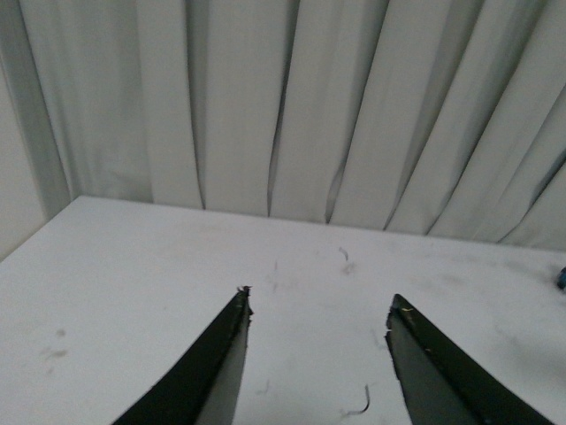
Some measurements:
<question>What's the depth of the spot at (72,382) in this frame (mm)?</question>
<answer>About 368mm.</answer>
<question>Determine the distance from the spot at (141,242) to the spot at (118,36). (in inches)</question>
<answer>Somewhere around 12.0in.</answer>
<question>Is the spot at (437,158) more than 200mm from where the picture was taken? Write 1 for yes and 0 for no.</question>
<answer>1</answer>
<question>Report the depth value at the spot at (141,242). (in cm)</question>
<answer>Somewhere near 57.3cm.</answer>
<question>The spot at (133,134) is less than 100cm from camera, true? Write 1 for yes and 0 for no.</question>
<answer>1</answer>
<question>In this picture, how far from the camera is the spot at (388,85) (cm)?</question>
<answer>Maybe 49.4cm.</answer>
